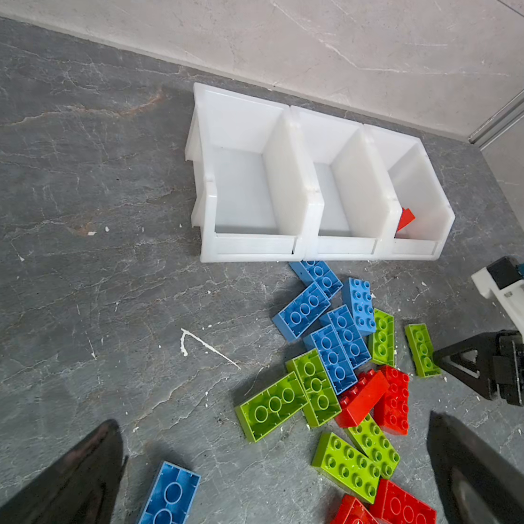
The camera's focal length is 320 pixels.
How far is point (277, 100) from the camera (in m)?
0.515
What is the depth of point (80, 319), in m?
0.278
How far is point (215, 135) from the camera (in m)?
0.406
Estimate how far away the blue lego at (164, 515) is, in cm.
23.8
